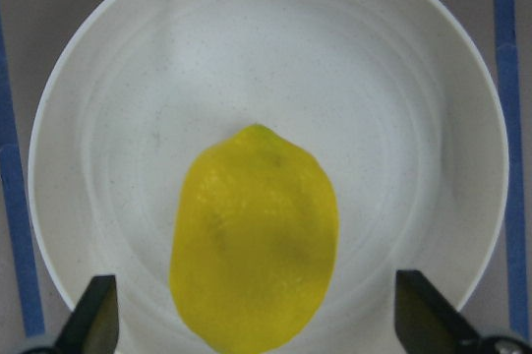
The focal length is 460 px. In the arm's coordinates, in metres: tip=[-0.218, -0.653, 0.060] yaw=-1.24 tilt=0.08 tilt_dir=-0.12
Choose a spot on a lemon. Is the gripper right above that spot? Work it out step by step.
Lemon: at (255, 240)
Where the gripper would land: (253, 283)
Offset right in the image ≈ 0.000 m
Offset up in the image ≈ 0.018 m
Image right, in the arm's axes = (cos(yaw), sin(yaw)) = (cos(-1.24), sin(-1.24)) = (0.325, -0.946)
Image up, in the arm's axes = (-sin(yaw), cos(yaw)) = (0.946, 0.325)
Move = offset right * image right + offset up * image up = 0.000 * (0.325, -0.946) + 0.018 * (0.946, 0.325) = (0.017, 0.006) m
New position = tip + move = (-0.218, -0.653) + (0.017, 0.006) = (-0.201, -0.647) m
Distance to move = sqrt(0.017^2 + 0.006^2) = 0.018 m
Lined up (within 0.02 m)? 0.018 < 0.02, so yes
